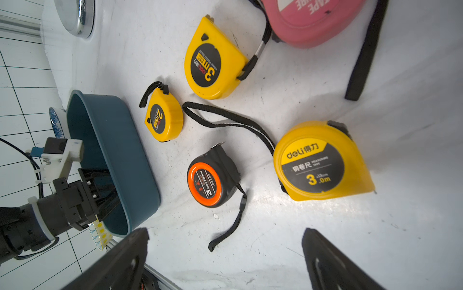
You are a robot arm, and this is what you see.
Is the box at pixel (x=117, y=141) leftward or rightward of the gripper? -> left
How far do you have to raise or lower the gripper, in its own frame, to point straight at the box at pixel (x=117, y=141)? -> 22 millimetres down
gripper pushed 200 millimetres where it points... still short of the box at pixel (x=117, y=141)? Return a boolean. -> false
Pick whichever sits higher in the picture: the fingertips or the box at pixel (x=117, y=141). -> the box at pixel (x=117, y=141)
